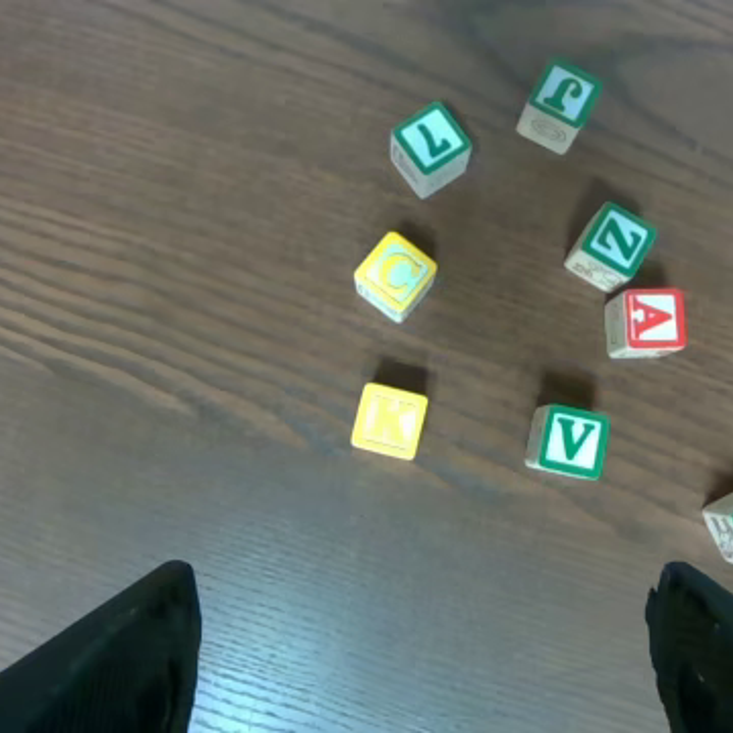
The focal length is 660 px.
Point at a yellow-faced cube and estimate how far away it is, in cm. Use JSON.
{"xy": [389, 414], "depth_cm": 30.7}
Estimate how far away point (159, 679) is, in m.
0.082
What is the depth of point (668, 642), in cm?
8.9
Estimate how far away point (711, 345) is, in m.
0.351
